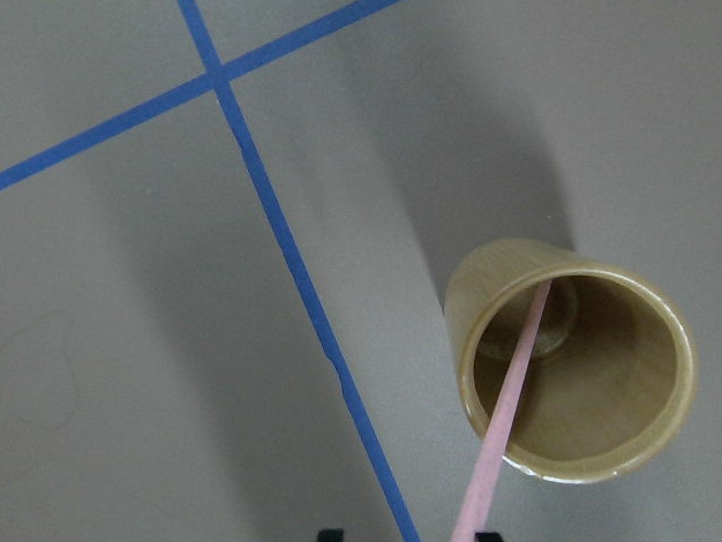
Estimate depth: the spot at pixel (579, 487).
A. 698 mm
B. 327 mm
B
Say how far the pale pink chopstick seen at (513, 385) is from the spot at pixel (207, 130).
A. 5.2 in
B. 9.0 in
B
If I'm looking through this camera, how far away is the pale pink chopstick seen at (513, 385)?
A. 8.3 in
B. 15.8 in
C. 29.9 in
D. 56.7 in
A
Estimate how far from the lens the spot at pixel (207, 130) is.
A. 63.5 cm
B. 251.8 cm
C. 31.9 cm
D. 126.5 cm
C
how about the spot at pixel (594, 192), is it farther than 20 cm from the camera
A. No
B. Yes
B
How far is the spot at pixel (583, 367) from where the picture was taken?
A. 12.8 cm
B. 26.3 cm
B
